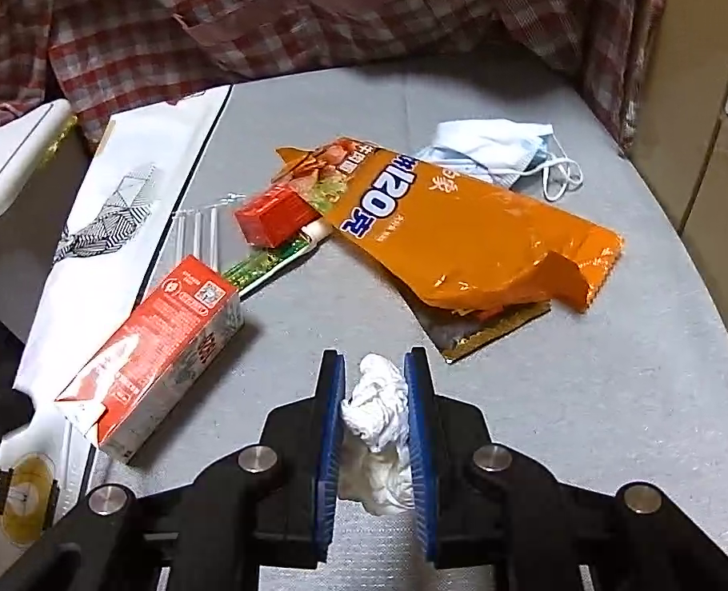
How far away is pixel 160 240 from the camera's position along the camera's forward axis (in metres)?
0.36

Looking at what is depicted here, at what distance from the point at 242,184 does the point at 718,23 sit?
0.38m

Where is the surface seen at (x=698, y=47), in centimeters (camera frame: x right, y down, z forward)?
(21.0, -14.9, 22.5)

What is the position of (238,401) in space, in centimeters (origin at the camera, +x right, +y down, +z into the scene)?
(-7.2, 6.1, 27.3)

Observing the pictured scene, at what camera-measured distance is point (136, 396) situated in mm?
230

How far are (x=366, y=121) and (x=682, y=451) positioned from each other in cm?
37.0

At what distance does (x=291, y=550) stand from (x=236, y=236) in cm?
31.3

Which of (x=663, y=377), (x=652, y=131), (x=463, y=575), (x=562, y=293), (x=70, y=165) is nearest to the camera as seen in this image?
(x=463, y=575)

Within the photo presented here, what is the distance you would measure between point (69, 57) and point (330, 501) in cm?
65.3

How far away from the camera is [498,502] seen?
72mm

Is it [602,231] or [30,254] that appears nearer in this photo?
[602,231]

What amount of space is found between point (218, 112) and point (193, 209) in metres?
0.16

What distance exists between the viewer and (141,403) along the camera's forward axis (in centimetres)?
23.1

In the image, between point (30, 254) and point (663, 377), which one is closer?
point (663, 377)

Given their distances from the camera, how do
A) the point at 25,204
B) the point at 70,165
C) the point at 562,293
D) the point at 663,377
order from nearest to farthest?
the point at 663,377 → the point at 562,293 → the point at 25,204 → the point at 70,165

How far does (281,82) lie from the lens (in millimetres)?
505

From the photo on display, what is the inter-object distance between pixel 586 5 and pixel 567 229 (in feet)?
0.70

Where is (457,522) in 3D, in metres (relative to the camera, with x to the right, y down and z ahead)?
(0.014, 0.035, 0.070)

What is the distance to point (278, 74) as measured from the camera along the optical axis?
524mm

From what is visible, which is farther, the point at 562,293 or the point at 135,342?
the point at 562,293

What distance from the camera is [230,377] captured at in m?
0.28

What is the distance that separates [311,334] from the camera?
296 millimetres

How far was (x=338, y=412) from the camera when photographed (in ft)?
0.32
